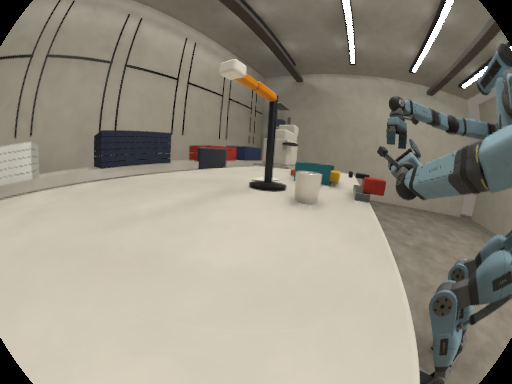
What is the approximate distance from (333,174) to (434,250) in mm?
2259

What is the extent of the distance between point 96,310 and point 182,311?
2.88 inches

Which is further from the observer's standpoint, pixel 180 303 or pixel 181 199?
pixel 181 199

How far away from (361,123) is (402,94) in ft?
5.408

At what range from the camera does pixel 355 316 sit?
0.100 m

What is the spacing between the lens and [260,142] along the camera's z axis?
556.5cm

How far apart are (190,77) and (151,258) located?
11.910ft

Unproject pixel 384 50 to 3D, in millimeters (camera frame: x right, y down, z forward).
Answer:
(2738, -3014, 2188)

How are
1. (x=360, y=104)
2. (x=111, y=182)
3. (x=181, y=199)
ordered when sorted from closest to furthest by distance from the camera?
(x=181, y=199)
(x=111, y=182)
(x=360, y=104)

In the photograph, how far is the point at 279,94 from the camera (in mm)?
4968

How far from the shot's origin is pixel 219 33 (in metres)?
2.628

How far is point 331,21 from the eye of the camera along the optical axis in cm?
190.5

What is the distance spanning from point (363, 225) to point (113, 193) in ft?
2.025

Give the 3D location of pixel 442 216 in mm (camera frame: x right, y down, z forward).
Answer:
(4901, 644, 2767)

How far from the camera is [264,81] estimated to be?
511.7cm

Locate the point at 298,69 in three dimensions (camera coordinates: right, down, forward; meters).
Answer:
(1.230, -3.544, 4.183)

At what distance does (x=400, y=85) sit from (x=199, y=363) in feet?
19.462

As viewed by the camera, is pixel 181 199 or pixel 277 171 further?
pixel 277 171

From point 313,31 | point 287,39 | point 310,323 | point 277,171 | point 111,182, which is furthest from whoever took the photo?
point 287,39

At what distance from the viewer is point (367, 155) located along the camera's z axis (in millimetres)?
4056

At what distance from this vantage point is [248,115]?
4.714m

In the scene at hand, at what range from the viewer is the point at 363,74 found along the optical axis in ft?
11.661
